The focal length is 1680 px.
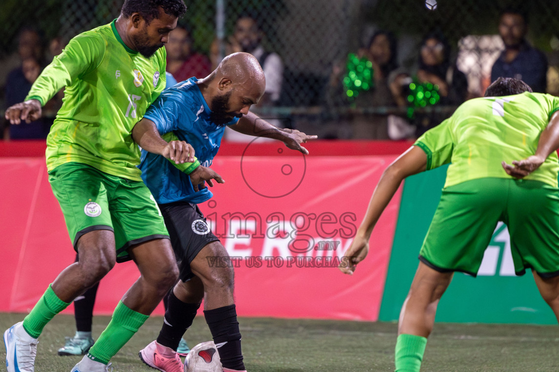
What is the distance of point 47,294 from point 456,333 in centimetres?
513

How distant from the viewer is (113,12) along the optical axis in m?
19.4

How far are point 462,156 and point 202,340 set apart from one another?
17.1ft

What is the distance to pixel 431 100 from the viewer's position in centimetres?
1700

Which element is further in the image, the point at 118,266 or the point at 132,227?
the point at 118,266

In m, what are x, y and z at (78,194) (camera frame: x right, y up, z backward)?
(-1.05, -0.04, -8.76)

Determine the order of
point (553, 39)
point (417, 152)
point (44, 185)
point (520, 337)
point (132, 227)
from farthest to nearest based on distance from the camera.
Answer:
point (553, 39) > point (44, 185) > point (520, 337) > point (132, 227) > point (417, 152)

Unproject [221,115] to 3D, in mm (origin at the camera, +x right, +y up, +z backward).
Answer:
(-306, 370, -8814)

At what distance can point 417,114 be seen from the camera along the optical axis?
55.3ft

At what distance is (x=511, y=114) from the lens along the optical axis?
750cm

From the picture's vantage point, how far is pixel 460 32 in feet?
59.8

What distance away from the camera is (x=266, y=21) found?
1877 centimetres

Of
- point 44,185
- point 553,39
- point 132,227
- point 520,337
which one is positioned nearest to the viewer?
point 132,227

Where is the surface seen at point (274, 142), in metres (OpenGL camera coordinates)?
(-0.04, 0.42, -16.00)

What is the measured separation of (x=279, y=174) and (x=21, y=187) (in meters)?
2.37

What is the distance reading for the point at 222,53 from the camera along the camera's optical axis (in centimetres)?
1685

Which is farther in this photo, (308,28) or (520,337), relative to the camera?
(308,28)

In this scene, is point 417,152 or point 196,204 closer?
point 417,152

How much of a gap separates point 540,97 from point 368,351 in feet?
13.4

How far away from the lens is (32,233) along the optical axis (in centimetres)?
1496

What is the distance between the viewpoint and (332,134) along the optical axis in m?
17.6

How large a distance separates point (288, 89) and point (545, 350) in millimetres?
7076

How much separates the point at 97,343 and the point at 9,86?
10.8 metres
